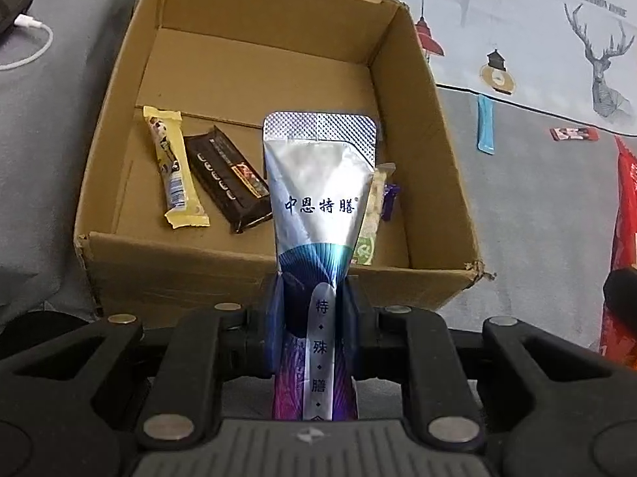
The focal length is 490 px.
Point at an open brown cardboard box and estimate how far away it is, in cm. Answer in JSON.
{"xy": [430, 123], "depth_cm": 44.0}
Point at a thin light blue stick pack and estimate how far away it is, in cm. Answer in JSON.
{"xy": [485, 123], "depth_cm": 63.3}
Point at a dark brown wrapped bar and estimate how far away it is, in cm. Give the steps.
Pixel: (229, 182)
Edges: (206, 192), (249, 163)
Size in pixels = sqrt((249 - 206)^2 + (192 - 163)^2) = 52 px
True size: about 4.7 cm
Distance = focal length * true size / size in pixels = 490 * 4.7 / 52 = 44.3 cm
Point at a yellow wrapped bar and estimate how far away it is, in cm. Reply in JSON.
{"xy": [173, 176], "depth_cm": 39.1}
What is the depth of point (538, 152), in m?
0.631
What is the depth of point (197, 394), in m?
0.067
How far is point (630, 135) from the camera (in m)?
0.730
